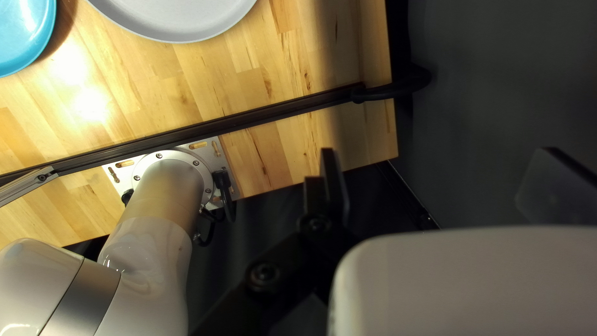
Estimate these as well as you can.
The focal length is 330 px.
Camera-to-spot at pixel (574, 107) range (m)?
About 0.315 m from the camera.

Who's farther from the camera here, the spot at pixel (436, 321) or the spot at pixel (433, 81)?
The spot at pixel (433, 81) is deeper.

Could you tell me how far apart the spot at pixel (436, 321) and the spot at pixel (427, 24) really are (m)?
approx 0.549 m

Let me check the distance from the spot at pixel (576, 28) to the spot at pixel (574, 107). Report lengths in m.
I'd say 0.072 m.

